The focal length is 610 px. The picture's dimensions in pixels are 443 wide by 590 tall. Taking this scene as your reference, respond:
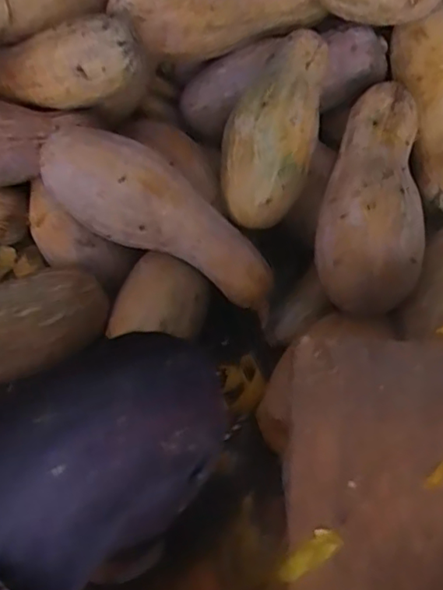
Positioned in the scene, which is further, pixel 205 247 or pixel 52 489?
pixel 205 247

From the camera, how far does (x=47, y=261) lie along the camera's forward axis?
0.94 metres

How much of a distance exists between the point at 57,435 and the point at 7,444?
3.3 cm

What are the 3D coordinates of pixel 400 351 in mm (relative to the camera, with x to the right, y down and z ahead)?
(155, 49, 529)

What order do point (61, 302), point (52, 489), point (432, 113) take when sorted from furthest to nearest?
point (432, 113)
point (61, 302)
point (52, 489)

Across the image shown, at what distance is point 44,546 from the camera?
0.37 metres

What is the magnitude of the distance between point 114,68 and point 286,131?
24.5cm

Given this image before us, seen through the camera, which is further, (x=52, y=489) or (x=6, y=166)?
(x=6, y=166)

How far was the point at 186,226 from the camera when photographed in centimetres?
80.6

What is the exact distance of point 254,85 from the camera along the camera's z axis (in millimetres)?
862

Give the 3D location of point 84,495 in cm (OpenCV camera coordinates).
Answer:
(-8.5, 12.4, 36.7)

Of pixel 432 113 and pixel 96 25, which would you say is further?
pixel 432 113

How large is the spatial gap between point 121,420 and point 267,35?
770 millimetres

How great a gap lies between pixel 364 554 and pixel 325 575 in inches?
1.30

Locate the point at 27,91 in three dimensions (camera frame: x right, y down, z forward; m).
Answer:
(-0.288, -0.301, 0.905)

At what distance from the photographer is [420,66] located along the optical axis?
0.90 meters

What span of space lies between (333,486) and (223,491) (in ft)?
1.27

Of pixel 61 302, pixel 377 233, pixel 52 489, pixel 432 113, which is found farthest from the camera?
pixel 432 113

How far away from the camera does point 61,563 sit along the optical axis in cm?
37.1

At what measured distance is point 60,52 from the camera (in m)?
0.81

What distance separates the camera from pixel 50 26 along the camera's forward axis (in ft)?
2.90

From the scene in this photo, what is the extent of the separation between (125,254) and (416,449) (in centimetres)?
53.1

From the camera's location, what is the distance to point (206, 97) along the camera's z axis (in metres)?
0.99
